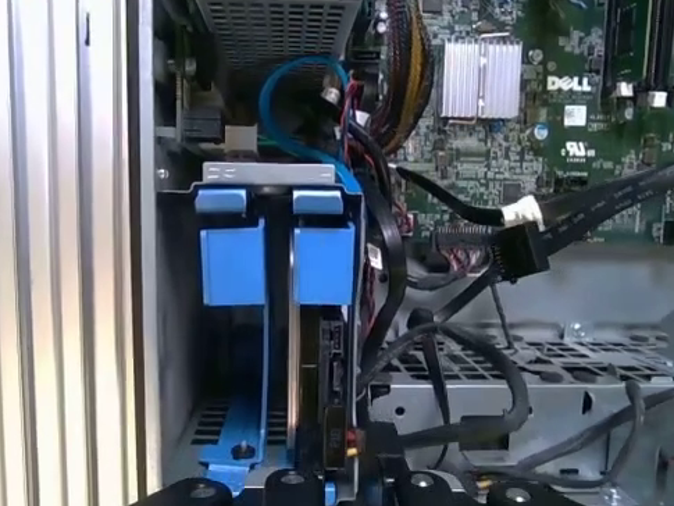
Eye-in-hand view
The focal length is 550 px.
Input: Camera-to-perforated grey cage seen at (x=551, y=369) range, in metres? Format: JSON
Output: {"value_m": 0.286}
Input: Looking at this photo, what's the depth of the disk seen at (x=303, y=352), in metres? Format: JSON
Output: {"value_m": 0.195}
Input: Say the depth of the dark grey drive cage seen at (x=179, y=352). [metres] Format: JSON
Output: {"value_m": 0.225}
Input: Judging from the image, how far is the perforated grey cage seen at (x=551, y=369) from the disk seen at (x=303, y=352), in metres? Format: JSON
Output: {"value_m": 0.154}
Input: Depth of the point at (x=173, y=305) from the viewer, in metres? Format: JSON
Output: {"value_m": 0.211}
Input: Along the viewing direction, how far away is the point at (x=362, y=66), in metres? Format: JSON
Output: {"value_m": 0.307}
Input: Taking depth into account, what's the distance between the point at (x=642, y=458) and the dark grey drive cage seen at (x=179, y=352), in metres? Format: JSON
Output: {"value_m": 0.202}
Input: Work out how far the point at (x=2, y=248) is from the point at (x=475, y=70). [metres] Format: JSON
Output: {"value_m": 0.299}
